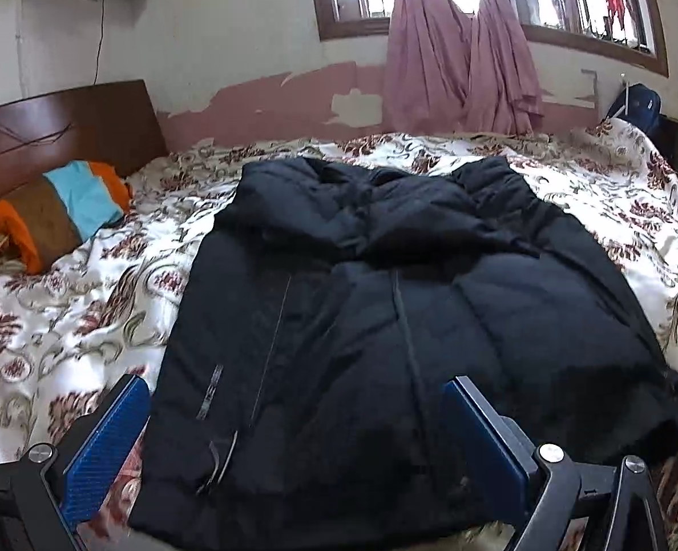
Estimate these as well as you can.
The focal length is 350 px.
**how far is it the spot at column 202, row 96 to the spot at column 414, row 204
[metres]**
about 1.447 metres

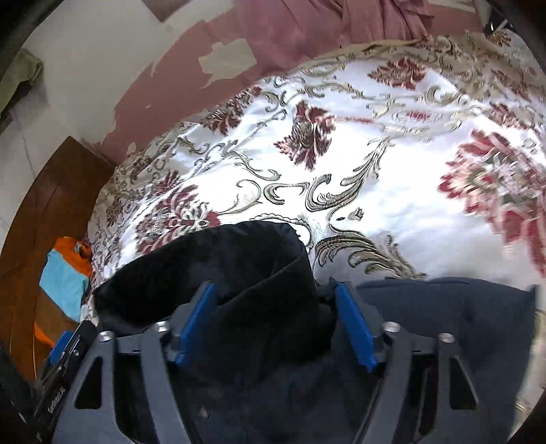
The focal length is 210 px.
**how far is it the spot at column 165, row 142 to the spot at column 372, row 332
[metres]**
about 0.700 metres

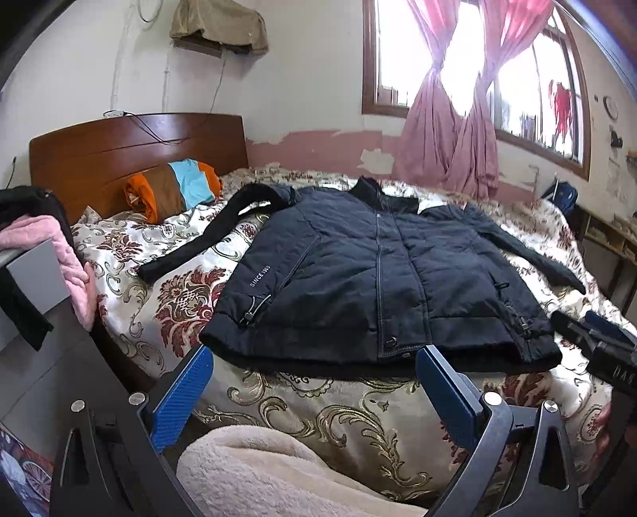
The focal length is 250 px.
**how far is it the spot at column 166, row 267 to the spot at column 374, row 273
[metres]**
about 0.355 metres

